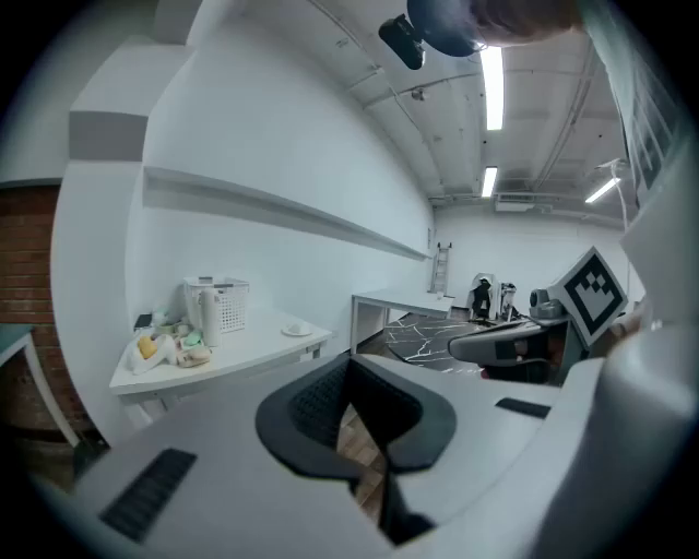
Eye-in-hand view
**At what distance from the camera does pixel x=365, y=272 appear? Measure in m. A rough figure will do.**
2.04 m.

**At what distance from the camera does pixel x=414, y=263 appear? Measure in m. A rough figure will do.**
3.59 m.

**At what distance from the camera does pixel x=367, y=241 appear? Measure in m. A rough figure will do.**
2.03 m.

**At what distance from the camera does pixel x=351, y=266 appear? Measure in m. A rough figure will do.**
1.81 m.

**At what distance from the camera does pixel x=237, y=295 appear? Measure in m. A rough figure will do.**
0.61 m.

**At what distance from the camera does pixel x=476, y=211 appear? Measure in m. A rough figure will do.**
3.82 m.

